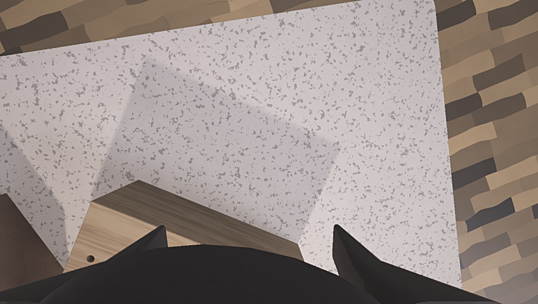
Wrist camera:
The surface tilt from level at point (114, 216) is 0°.
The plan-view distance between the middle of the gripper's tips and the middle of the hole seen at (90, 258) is 128 millimeters.
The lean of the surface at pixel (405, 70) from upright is 90°.
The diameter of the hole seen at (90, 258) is 6 millimeters.
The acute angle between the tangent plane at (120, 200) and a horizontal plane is 90°.
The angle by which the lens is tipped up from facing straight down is 7°.
